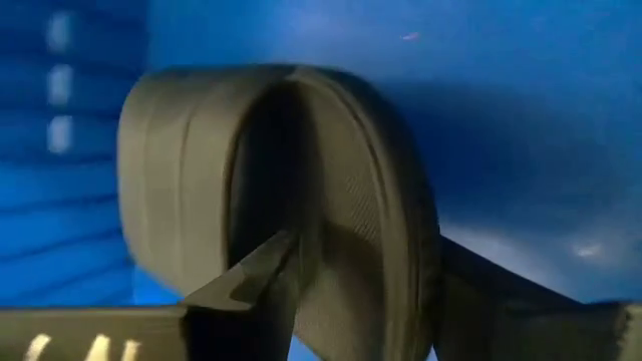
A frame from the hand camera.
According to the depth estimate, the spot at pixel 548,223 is 15 cm from the camera.
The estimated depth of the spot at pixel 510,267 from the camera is 16 cm.
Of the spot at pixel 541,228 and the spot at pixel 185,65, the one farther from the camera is the spot at pixel 185,65.
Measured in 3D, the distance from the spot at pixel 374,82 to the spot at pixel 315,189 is 10 cm.
